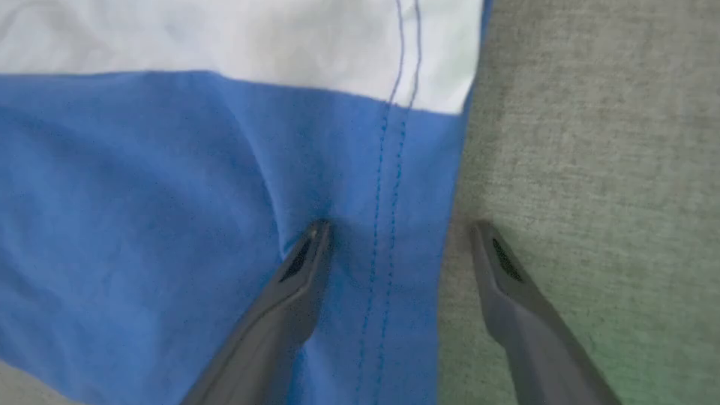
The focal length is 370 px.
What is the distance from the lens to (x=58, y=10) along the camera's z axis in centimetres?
11.7

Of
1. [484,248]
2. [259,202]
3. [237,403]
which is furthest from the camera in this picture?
[259,202]

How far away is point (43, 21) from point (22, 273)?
0.282ft

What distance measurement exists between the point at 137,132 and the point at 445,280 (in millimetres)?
99

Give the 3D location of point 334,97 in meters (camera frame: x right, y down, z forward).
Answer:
(-0.006, -0.027, 0.095)

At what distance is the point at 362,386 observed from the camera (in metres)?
0.10

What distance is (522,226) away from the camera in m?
0.09

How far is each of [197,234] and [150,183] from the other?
0.071 feet

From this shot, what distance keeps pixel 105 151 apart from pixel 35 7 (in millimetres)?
50

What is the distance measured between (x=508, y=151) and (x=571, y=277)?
3.3cm

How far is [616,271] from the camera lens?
7.8 cm

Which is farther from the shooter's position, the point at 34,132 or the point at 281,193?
the point at 34,132

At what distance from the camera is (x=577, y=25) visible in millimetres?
78

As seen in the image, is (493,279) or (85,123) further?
(85,123)

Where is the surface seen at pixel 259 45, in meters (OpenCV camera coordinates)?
(-0.024, -0.038, 0.091)

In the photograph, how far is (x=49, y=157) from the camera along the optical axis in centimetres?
12.6

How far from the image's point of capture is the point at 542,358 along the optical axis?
0.06 metres

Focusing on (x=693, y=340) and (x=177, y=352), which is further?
(x=177, y=352)

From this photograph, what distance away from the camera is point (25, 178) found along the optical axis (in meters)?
0.13

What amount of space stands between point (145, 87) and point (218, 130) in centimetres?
2.7

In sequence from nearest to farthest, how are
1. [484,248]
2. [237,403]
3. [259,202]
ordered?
[237,403], [484,248], [259,202]

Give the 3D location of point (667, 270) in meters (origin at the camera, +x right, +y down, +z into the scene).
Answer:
(0.068, 0.015, 0.074)

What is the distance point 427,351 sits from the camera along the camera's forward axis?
0.10 meters
